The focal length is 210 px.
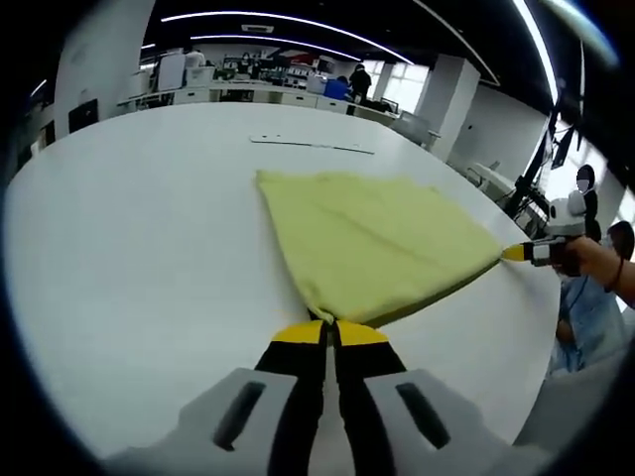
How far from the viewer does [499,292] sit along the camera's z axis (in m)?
0.204

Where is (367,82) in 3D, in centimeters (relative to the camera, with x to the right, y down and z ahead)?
(90.7, -335.3, 372.7)

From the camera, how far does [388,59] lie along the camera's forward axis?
465.1cm

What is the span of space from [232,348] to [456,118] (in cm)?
496.6

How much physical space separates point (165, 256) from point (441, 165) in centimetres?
82.2

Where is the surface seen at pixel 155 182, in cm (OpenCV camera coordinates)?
(-22.4, -6.6, 19.9)

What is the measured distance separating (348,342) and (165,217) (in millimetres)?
201

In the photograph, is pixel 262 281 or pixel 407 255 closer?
pixel 262 281

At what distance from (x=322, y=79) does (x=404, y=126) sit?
1278mm

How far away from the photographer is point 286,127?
19.05 inches

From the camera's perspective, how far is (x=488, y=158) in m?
3.477

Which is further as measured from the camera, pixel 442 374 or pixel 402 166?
pixel 402 166

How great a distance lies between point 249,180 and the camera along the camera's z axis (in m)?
0.249

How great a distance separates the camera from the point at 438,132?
11.434ft

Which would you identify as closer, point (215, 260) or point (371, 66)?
point (215, 260)

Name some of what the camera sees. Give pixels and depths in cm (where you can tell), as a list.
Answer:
- thin white strip (312, 145): 41.3 cm
- white round table (119, 258)
- pale yellow folded cloth garment (377, 243): 19.3 cm

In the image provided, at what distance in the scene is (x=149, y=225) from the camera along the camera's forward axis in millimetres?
151

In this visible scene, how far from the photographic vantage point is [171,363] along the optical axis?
81 millimetres
